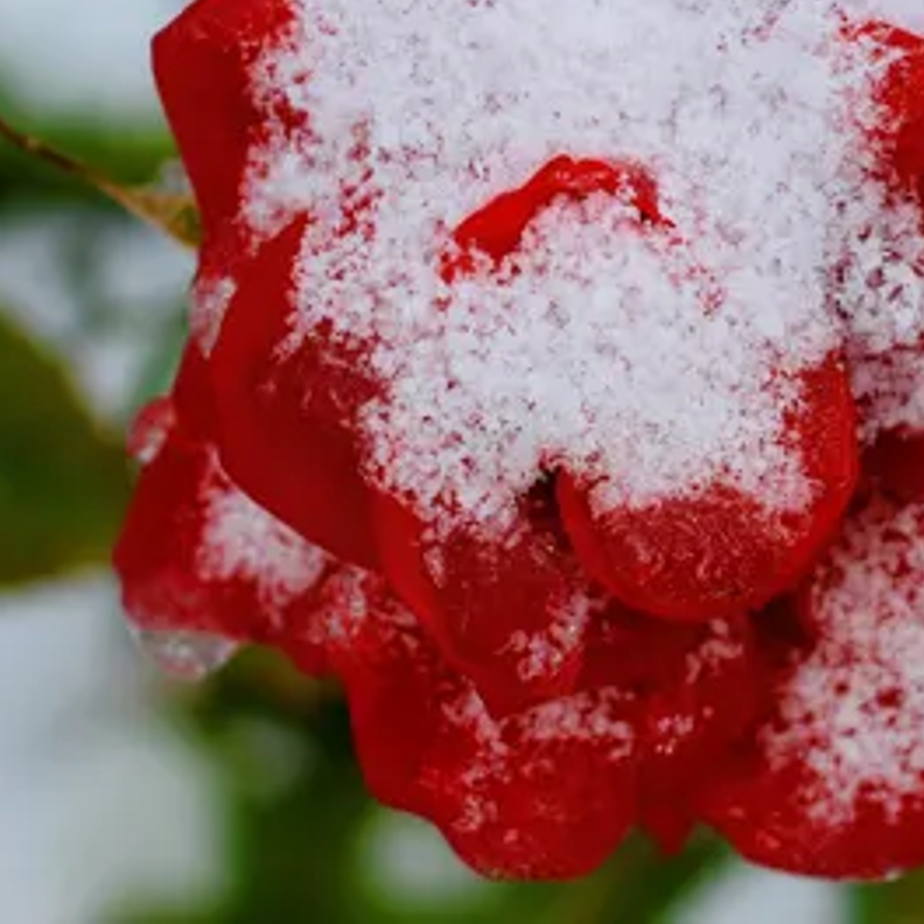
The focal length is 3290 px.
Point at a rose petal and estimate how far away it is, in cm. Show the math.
Location: (292, 407)
Edges: (250, 260), (341, 558)
Apparent span = √((341 - 250)² + (558 - 260)²) = 312 px
Actual span ≈ 1.8 cm
Distance from the camera = focal length × actual span / apparent span = 3290 × 1.8 / 312 = 19.0 cm
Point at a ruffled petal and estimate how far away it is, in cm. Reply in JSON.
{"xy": [908, 680], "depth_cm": 20.4}
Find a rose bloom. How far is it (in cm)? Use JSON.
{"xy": [694, 323], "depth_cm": 18.9}
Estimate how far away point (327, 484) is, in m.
0.196
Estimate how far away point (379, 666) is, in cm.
20.2
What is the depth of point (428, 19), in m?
0.195
